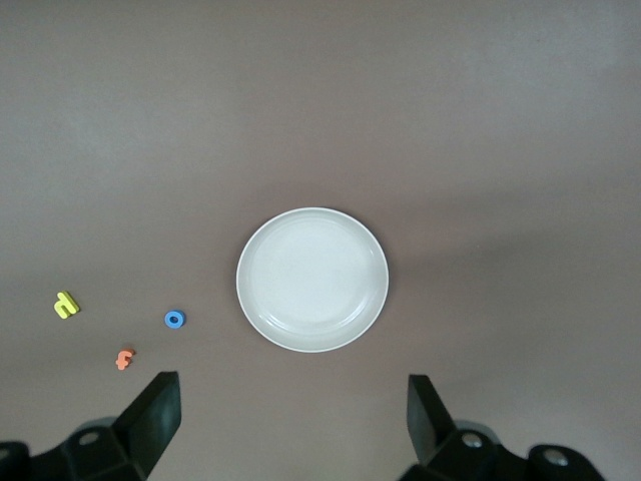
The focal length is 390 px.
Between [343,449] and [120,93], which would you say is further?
[343,449]

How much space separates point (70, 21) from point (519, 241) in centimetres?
62.3

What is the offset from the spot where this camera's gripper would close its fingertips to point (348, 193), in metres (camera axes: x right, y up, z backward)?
(0.043, 0.122, -0.341)

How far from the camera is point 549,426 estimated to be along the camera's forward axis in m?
0.599

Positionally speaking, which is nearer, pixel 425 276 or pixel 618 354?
pixel 425 276

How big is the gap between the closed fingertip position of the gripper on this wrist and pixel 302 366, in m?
0.413

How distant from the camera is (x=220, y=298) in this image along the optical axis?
0.531 meters

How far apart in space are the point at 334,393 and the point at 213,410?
7.07 inches

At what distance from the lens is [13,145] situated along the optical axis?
1.554 ft

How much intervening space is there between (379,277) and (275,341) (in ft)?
0.539

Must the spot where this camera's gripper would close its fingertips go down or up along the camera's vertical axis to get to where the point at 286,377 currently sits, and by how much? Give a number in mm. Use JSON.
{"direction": "down", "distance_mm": 137}

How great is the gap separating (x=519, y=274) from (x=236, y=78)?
0.456 metres

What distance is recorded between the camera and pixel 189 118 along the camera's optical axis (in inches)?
18.72

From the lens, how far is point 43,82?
0.459 m

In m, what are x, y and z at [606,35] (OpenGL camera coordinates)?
(0.350, 0.255, -0.474)

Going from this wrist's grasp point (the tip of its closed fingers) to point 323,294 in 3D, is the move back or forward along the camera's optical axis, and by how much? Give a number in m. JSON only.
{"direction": "forward", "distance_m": 0.368}

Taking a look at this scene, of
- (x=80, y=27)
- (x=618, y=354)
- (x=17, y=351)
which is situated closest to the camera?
(x=80, y=27)

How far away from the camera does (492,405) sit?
587 millimetres

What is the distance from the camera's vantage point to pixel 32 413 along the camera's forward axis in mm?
559

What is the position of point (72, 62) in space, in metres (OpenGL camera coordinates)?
(-0.297, 0.213, -0.455)

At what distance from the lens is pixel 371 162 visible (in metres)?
0.497

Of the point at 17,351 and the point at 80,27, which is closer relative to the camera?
the point at 80,27

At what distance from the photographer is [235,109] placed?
47.5 centimetres

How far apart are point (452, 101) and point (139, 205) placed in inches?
16.49

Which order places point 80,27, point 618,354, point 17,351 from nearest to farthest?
point 80,27 < point 17,351 < point 618,354

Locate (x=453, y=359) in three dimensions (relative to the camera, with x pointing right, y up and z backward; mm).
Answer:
(191, -172, -566)

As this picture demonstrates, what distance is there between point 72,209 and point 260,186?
0.802ft
